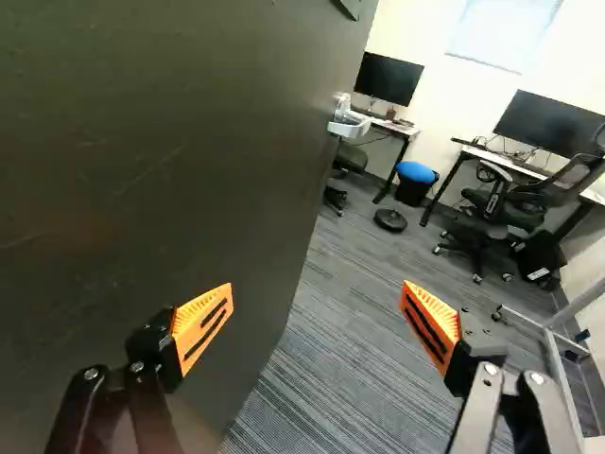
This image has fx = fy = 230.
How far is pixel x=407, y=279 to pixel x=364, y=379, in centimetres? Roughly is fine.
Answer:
Around 82 cm.
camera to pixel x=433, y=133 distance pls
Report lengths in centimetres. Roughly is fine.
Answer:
Around 240 cm.
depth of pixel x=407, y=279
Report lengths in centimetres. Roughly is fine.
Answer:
Around 160 cm.
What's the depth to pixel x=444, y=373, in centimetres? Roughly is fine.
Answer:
Around 12 cm.
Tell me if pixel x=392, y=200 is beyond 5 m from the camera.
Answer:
No.
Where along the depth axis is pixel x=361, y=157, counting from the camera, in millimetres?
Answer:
Around 1909 mm.
